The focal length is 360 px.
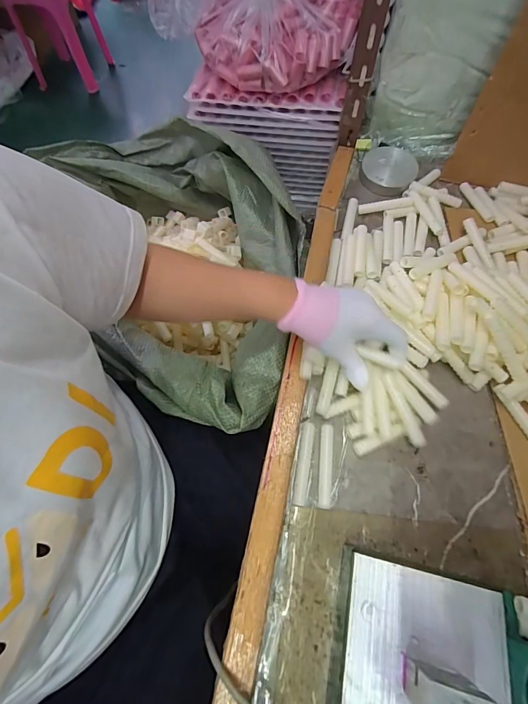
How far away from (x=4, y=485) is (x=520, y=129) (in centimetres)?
69.7

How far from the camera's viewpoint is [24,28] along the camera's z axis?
1476 mm

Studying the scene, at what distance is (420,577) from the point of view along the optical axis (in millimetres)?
335

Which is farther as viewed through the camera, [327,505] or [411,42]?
[411,42]

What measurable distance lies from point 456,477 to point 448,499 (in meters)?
0.023

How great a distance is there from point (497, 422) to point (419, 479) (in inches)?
4.50

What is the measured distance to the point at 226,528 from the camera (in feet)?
1.539

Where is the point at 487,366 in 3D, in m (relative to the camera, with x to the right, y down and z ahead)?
(0.252, 0.010, 0.414)

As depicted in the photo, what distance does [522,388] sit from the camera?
0.408 metres

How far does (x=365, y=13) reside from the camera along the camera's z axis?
37.9cm

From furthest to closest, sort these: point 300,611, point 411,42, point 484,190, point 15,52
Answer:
point 15,52 > point 484,190 > point 411,42 > point 300,611

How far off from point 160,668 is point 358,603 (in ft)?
0.785

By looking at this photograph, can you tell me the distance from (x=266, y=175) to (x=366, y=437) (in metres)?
0.380

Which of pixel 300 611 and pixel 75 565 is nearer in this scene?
pixel 75 565

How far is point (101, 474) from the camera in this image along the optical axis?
28.0 cm

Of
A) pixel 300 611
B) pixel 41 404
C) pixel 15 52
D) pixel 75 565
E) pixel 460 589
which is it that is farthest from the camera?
pixel 15 52

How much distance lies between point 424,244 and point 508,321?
0.533 feet

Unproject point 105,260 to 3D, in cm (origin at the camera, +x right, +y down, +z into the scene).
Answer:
(-13.5, -8.2, 30.2)

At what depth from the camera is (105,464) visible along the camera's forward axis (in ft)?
0.925

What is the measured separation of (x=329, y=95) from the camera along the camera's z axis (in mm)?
556

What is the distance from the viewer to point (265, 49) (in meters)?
0.503

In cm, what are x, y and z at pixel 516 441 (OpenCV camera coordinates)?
(27.4, 9.0, 41.2)
